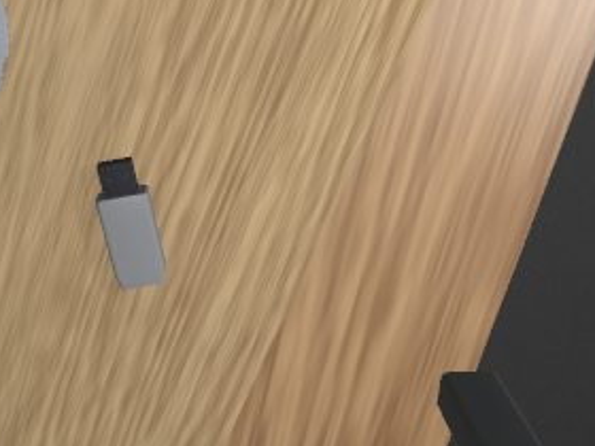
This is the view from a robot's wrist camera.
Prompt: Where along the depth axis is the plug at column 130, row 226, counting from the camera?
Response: 229mm.

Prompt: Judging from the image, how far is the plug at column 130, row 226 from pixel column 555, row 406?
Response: Close to 1521mm.

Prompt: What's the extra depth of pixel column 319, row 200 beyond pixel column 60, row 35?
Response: Around 44mm deeper.

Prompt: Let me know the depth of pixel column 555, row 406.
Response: The camera is 1575mm from pixel column 555, row 406.

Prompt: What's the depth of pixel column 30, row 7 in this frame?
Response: It's about 197mm away.

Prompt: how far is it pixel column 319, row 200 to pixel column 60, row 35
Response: Roughly 107mm in a straight line.

